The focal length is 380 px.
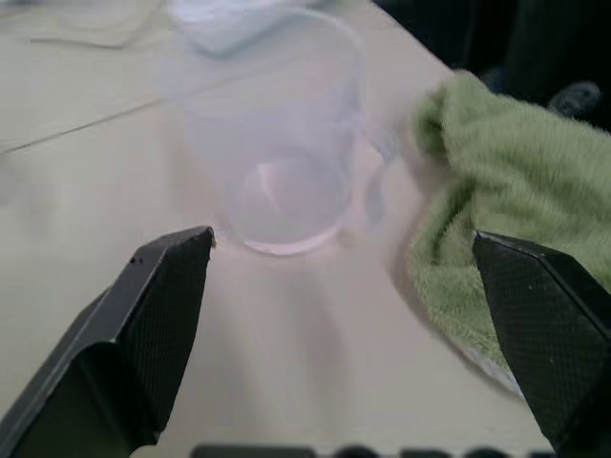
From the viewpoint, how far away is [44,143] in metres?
0.298

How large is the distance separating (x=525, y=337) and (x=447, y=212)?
14.0 cm

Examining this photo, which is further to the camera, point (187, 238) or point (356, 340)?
point (356, 340)

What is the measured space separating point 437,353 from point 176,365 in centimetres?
14.1

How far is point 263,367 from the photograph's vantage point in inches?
7.12

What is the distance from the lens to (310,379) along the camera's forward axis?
17.7cm

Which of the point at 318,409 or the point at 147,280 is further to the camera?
the point at 318,409

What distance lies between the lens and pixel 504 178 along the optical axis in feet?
0.590

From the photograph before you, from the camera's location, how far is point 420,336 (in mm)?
183

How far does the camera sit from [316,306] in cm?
19.8

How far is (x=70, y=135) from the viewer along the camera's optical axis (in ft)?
0.988

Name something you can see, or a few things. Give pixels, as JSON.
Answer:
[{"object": "clear cup", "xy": [278, 143]}]

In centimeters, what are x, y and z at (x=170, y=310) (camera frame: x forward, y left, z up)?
(7.1, 2.5, -1.5)

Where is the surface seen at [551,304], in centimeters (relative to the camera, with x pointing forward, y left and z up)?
(6.9, -4.6, -1.4)

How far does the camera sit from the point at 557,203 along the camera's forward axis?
0.177 metres

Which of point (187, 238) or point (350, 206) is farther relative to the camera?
point (350, 206)

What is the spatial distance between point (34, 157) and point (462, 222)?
310mm

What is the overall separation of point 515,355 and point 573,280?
0.022 m
